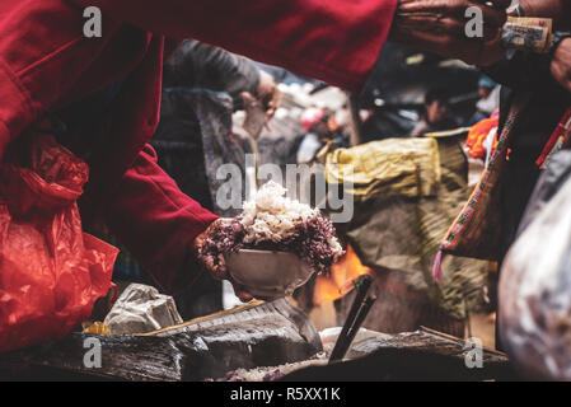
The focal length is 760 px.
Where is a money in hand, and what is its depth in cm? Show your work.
Location: (528, 34)
Endpoints: (502, 33), (552, 34)
Size in pixels = √((552 - 502)² + (34 - 33)²) = 50 px
Physical size ≈ 5.9 cm
Distance from the camera = focal length × physical size / size in pixels = 760 × 5.9 / 50 = 89.7 cm
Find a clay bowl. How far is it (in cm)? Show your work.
Location: (267, 272)
Endpoints: (227, 266), (309, 277)
Size in pixels = √((309 - 227)² + (277 - 266)²) = 83 px
Physical size ≈ 11.9 cm
Distance from the camera = focal length × physical size / size in pixels = 760 × 11.9 / 83 = 109.0 cm
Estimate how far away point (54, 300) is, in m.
0.988
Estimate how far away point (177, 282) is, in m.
1.209
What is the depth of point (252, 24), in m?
0.913
